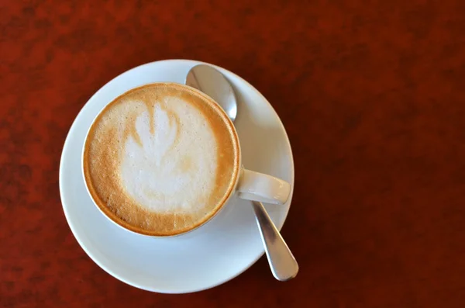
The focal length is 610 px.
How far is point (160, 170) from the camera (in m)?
0.362
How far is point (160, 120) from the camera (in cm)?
37.1
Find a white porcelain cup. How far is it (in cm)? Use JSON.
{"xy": [241, 181], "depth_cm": 35.9}
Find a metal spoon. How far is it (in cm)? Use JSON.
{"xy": [262, 218], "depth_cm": 37.5}
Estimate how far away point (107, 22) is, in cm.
43.9
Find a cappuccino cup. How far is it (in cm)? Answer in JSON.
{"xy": [167, 160], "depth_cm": 36.3}
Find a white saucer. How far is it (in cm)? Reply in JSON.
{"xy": [194, 246], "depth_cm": 38.1}
